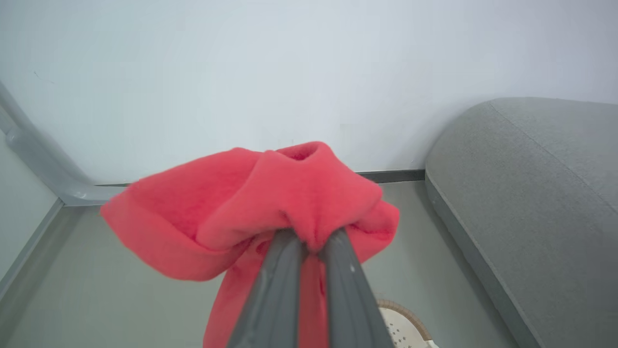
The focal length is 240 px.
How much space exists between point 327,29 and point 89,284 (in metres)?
0.676

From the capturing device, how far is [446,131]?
1.865ft

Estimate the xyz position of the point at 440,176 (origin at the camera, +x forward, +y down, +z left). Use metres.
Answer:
(0.583, -0.016, -0.323)

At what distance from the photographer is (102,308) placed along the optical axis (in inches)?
16.69

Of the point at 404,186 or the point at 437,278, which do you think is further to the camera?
the point at 404,186

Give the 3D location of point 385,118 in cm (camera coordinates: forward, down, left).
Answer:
(56.8, -15.6, -17.9)

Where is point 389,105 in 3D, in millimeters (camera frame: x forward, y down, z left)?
(541, -180, -182)

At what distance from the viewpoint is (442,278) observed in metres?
0.557

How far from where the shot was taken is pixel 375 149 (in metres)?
0.638

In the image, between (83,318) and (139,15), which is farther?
(83,318)

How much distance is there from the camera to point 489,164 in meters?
0.462

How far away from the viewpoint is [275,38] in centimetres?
40.3

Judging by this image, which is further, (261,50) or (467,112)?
(467,112)

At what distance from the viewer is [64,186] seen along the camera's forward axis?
0.470 metres

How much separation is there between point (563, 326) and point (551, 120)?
1.182 ft

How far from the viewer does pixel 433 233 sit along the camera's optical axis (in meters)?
0.644

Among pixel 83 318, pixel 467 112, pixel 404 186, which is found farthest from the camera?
pixel 404 186

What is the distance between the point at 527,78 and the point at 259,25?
63.3 cm

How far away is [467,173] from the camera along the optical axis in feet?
1.669

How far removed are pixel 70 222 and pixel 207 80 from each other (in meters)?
0.486

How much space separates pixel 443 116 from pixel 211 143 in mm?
573

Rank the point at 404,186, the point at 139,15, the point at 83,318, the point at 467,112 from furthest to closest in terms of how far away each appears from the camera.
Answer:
the point at 404,186 > the point at 467,112 > the point at 83,318 > the point at 139,15

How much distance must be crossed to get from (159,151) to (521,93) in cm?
89.2
